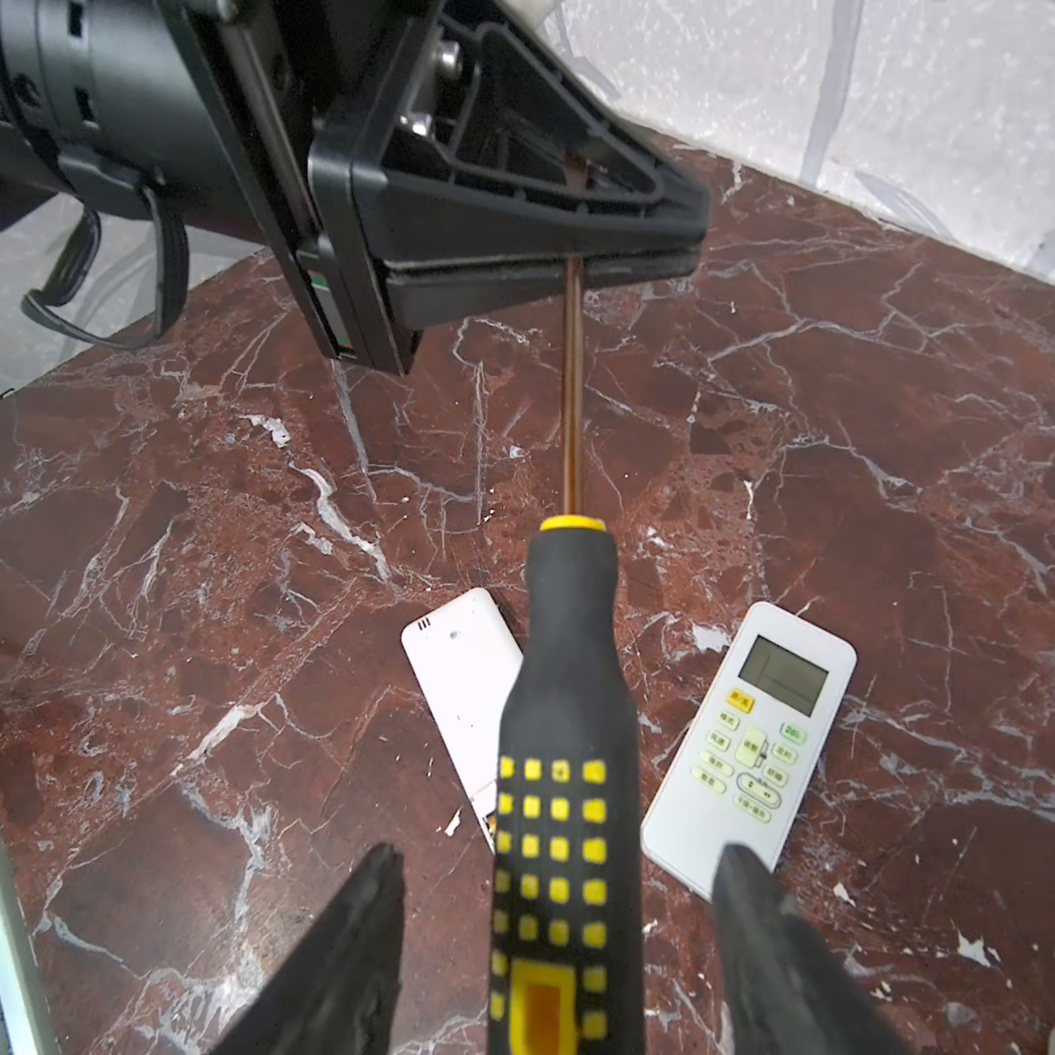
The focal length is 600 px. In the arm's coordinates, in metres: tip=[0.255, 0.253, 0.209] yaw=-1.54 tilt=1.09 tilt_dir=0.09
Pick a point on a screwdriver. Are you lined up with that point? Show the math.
Screwdriver: at (570, 869)
Going straight down, the gripper lands at: (544, 872)
Error right in the picture ≈ 0.005 m
Error up in the picture ≈ -0.001 m
Picture right, in the arm's axes = (cos(yaw), sin(yaw)) = (cos(-1.54), sin(-1.54)) = (0.031, -1.000)
Picture up, in the arm's axes = (-sin(yaw), cos(yaw)) = (1.000, 0.031)
Move = error right × picture right + error up × picture up = 0.005 × (0.031, -1.000) + (-0.001) × (1.000, 0.031) = (-0.001, -0.005) m
Target = tip + move = (0.255, 0.253) + (-0.001, -0.005) = (0.254, 0.248) m
Distance to move = √((-0.001)² + (-0.005)²) = 0.005 m
Lined up (within 0.02 m)? 0.005 < 0.02, so yes
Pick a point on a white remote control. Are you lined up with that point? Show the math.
White remote control: at (734, 785)
Going straight down, the gripper lands at: (544, 872)
Error right in the picture ≈ 0.063 m
Error up in the picture ≈ 0.053 m
Picture right, in the arm's axes = (cos(yaw), sin(yaw)) = (cos(-1.54), sin(-1.54)) = (0.031, -1.000)
Picture up, in the arm's axes = (-sin(yaw), cos(yaw)) = (1.000, 0.031)
Move = error right × picture right + error up × picture up = 0.063 × (0.031, -1.000) + 0.053 × (1.000, 0.031) = (0.055, -0.061) m
Target = tip + move = (0.255, 0.253) + (0.055, -0.061) = (0.310, 0.192) m
Distance to move = √(0.055² + (-0.061)²) = 0.082 m
Lined up (within 0.02 m)? 0.082 ≥ 0.02, so no
